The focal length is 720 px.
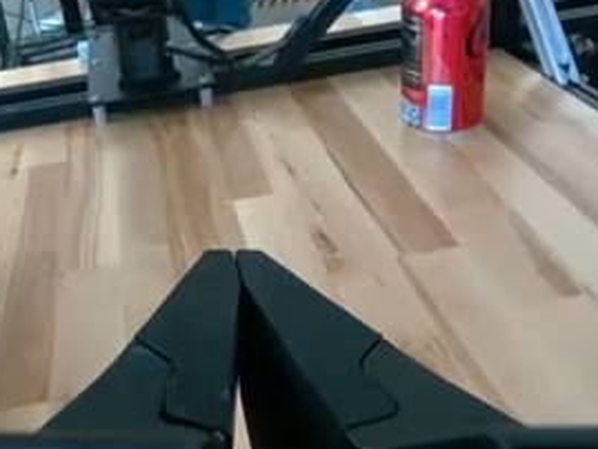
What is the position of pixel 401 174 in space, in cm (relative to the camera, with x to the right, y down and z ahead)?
(7.5, -4.0, 57.3)

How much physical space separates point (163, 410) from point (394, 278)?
41.1 cm

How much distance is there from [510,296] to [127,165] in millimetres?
324

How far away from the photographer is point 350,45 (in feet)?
2.52

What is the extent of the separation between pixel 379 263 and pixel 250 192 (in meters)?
0.13

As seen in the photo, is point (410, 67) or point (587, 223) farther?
point (410, 67)

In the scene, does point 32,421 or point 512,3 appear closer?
point 32,421

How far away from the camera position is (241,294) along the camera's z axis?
9.0 centimetres

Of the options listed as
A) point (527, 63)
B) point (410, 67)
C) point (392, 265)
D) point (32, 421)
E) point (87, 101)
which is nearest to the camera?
point (32, 421)

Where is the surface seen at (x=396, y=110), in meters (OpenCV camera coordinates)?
(0.085, -0.104, 0.668)

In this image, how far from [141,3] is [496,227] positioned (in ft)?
1.20

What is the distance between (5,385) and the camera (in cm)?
39.7

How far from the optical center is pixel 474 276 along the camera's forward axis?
1.529 feet

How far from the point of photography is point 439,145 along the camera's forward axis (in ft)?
1.99

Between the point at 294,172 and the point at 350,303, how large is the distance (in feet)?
0.54

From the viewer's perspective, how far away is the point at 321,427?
0.07m

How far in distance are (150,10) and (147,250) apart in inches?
10.48

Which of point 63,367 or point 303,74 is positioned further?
point 303,74

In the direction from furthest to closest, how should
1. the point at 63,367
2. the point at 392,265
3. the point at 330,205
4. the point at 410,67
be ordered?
the point at 410,67, the point at 330,205, the point at 392,265, the point at 63,367

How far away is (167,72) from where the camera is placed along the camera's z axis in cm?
70.4

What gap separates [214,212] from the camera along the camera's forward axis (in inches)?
21.24

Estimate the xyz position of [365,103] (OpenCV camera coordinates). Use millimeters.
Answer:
(59, -113, 682)

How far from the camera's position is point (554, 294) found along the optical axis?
0.45 m
